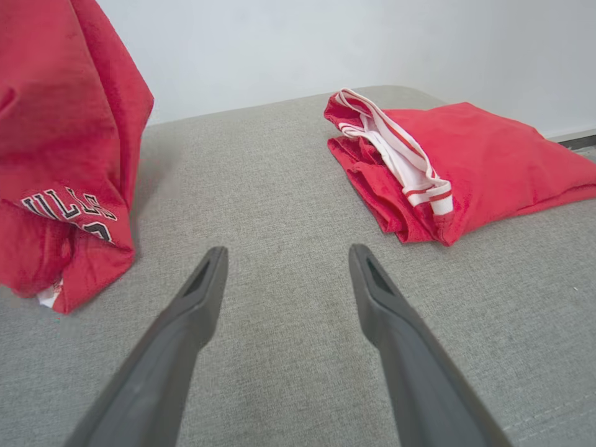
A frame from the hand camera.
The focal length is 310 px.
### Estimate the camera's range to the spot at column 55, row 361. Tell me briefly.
The range from the camera to the spot at column 55, row 361 is 168 millimetres.

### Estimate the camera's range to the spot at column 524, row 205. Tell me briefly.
The range from the camera to the spot at column 524, row 205 is 220 millimetres.

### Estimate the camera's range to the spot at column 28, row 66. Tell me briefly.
The range from the camera to the spot at column 28, row 66 is 170 millimetres.

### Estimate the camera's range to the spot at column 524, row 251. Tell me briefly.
The range from the camera to the spot at column 524, row 251 is 202 millimetres.

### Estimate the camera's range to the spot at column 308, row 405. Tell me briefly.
The range from the camera to the spot at column 308, row 405 is 148 millimetres.

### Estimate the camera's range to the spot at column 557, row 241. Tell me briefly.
The range from the camera to the spot at column 557, row 241 is 206 millimetres.

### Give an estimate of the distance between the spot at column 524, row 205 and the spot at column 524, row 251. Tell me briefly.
Straight-line distance, the spot at column 524, row 205 to the spot at column 524, row 251: 38 millimetres.

